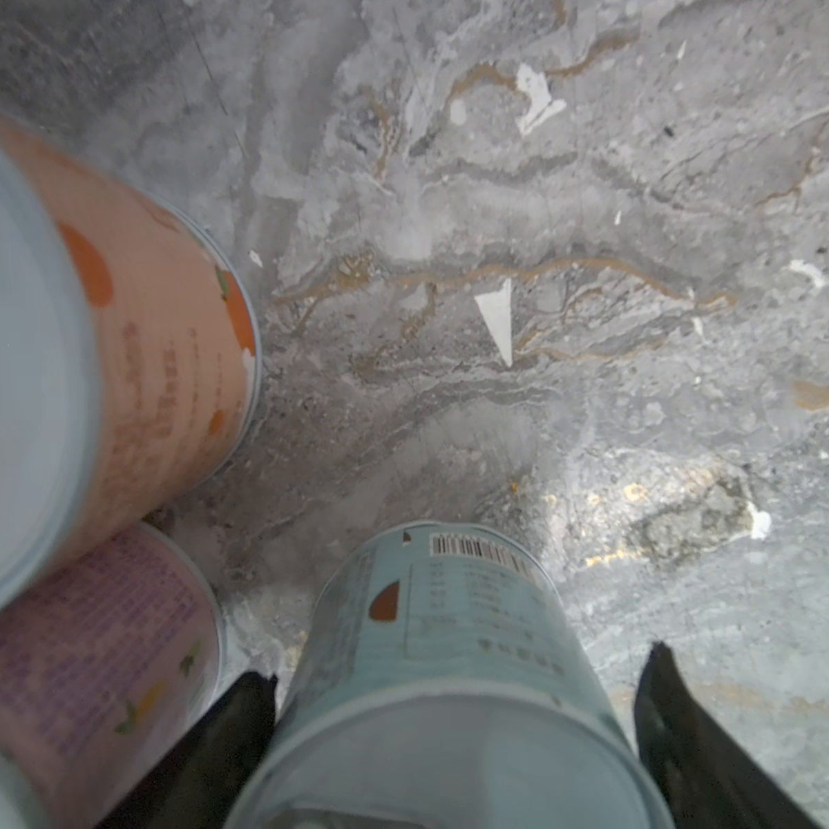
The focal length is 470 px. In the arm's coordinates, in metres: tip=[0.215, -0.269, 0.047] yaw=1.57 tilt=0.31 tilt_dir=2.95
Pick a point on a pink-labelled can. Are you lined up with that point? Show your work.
Pink-labelled can: pixel (82, 680)
Where the gripper would land: (435, 595)
Offset right in the picture ≈ -0.064 m
Offset up in the picture ≈ 0.011 m, after correcting for the viewing angle (in raw pixels, the point is below the landing spot)
Picture right, in the arm's axes = (cos(yaw), sin(yaw)) = (cos(1.57), sin(1.57)) = (0.001, 1.000)
Picture up, in the arm's axes = (-sin(yaw), cos(yaw)) = (-1.000, 0.001)
Move = offset right × picture right + offset up × picture up = -0.064 × (0.001, 1.000) + 0.011 × (-1.000, 0.001) = (-0.011, -0.064) m
Target = tip + move = (0.215, -0.269) + (-0.011, -0.064) = (0.204, -0.333) m
Length of the move = √((-0.011)² + (-0.064)²) = 0.065 m
Lined up (within 0.02 m)? 0.065 ≥ 0.02, so no
